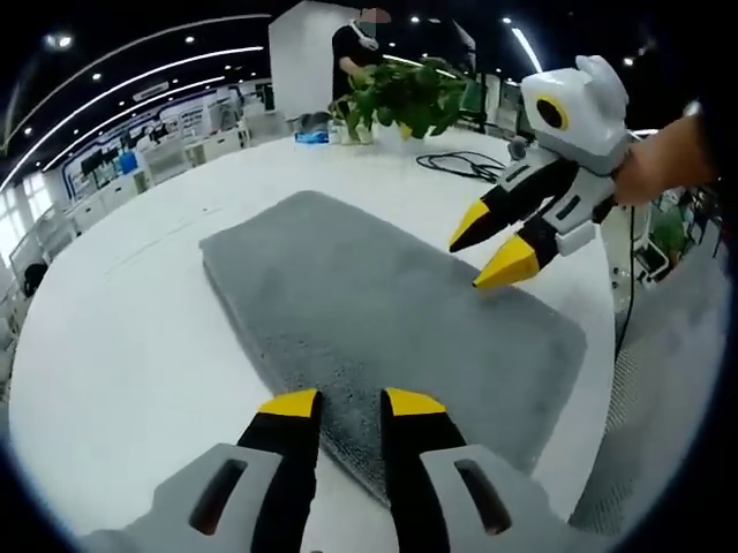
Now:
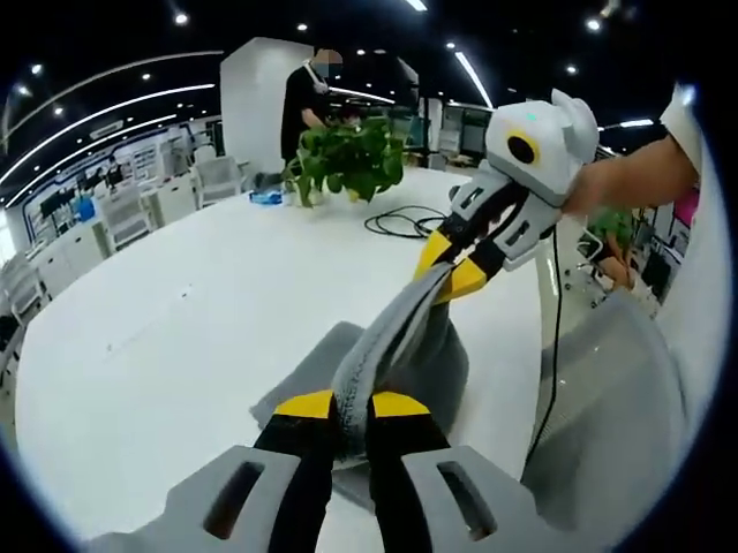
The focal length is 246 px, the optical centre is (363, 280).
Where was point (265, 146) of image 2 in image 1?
[316, 102]
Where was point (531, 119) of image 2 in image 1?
moved
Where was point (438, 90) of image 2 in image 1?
[496, 67]
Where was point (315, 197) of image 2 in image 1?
[364, 135]
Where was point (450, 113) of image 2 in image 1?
[508, 92]
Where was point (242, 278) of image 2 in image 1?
[272, 195]
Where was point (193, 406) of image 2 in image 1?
[174, 315]
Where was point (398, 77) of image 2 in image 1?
[454, 41]
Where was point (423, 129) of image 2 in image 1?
[481, 96]
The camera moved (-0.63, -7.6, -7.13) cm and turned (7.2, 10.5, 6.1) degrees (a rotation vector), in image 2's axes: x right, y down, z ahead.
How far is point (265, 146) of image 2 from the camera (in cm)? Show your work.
Same point in image 1: (316, 102)
Lens distortion: too large to triangulate
Depth by eye ≈ 262.9 cm
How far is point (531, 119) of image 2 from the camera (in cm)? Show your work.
Same point in image 1: it moved, so can't triangulate
Depth by eye ≈ 10.8 cm
